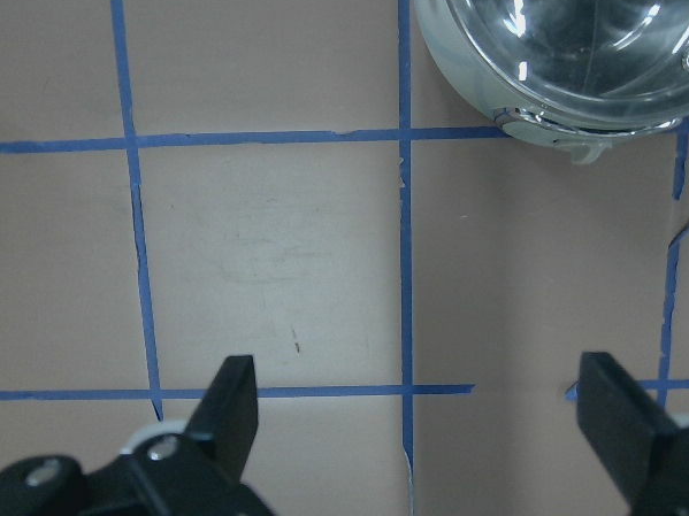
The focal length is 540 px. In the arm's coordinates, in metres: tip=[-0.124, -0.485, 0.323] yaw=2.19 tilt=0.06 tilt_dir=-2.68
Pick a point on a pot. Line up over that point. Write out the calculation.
Pot: at (587, 59)
Where the gripper would land: (395, 227)
Error right in the picture ≈ 0.145 m
Error up in the picture ≈ 0.134 m
Picture right, in the arm's axes = (cos(yaw), sin(yaw)) = (cos(2.19), sin(2.19)) = (-0.580, 0.814)
Picture up, in the arm's axes = (-sin(yaw), cos(yaw)) = (-0.814, -0.580)
Move = error right × picture right + error up × picture up = 0.145 × (-0.580, 0.814) + 0.134 × (-0.814, -0.580) = (-0.193, 0.040) m
Target = tip + move = (-0.124, -0.485) + (-0.193, 0.040) = (-0.317, -0.445) m
Distance to move = √((-0.193)² + 0.040²) = 0.197 m
Lined up to begin with (within 0.02 m)? 0.197 ≥ 0.02, so no
